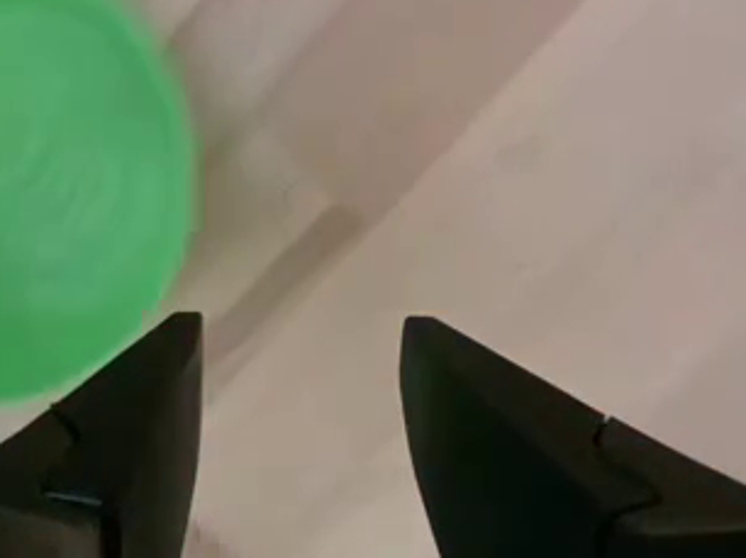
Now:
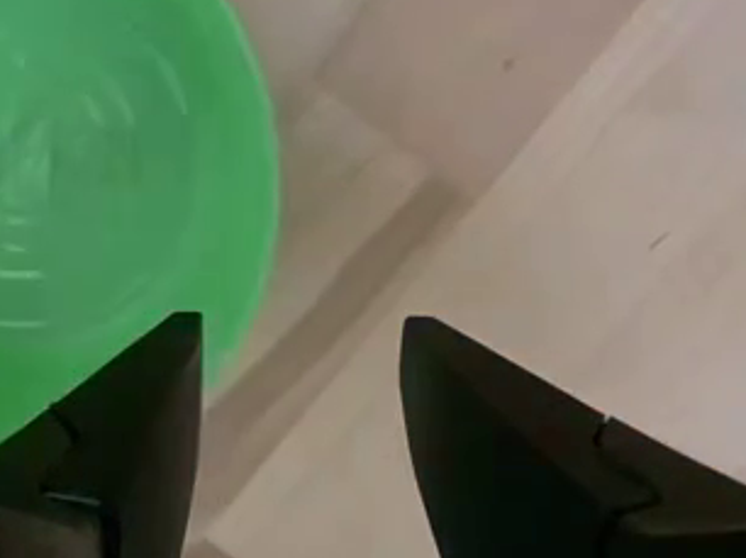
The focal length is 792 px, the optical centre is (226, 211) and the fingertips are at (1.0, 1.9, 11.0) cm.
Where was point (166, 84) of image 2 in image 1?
[136, 122]
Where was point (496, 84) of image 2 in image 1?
[391, 136]
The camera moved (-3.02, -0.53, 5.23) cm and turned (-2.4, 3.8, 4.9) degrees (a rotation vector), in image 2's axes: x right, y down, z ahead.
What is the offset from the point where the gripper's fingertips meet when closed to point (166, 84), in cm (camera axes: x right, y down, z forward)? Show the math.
Same point in image 1: (136, 122)
Lens distortion: small
Corrected for the turn = (136, 122) rotated by (2.4, -3.8, -4.9) degrees = (73, 98)
Shift in x = 73 - 166 = -93 px
Pixels from centre = 73 - 226 = -153 px
Depth = (focal length * move right - pixels from centre * move ahead) / shift = (792 * (-3.02) - (-153) * 5.23) / (-93) = (-2391.84 - (-800.19)) / (-93) = -1591.65 / (-93) = 17.1 cm
Right of the camera = (x - centre x) * depth / focal length = (166 - 226) * 17.1 / 792 = -1.3 cm
Down from the camera = (y - centre y) * depth / focal length = (84 - 211) * 17.1 / 792 = -2.7 cm
Offset = (right, down, depth) - fingertips = (-1.3, -2.7, 17.1) - (1.0, 1.9, 11.0) = (-2.3, -4.6, 6.1) cm
Between the fingers? no
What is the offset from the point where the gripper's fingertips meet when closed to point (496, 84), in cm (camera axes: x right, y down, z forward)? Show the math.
Same point in image 1: (391, 136)
Lens distortion: small
Corrected for the turn = (391, 136) rotated by (2.4, -3.8, -4.9) degrees = (329, 92)
Shift in x = 329 - 496 = -167 px
Pixels from centre = 329 - 226 = 103 px
Depth = (focal length * move right - pixels from centre * move ahead) / shift = (792 * (-3.02) - 103 * 5.23) / (-167) = (-2391.84 - 538.69) / (-167) = -2930.53 / (-167) = 17.5 cm
Right of the camera = (x - centre x) * depth / focal length = (496 - 226) * 17.5 / 792 = 6.0 cm
Down from the camera = (y - centre y) * depth / focal length = (84 - 211) * 17.5 / 792 = -2.8 cm
Offset = (right, down, depth) - fingertips = (6.0, -2.8, 17.5) - (1.0, 1.9, 11.0) = (5.0, -4.7, 6.5) cm
Between the fingers? no
